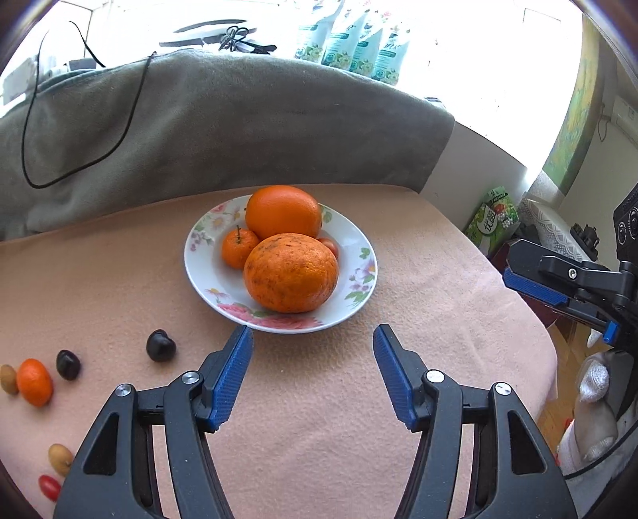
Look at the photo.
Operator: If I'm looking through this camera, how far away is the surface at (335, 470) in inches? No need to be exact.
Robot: 5
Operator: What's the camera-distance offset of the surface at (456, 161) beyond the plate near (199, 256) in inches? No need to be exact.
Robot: 10
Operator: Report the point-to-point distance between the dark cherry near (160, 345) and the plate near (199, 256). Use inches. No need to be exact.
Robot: 3
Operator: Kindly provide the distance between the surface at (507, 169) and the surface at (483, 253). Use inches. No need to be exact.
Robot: 12
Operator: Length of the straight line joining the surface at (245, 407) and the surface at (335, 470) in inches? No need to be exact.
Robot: 3
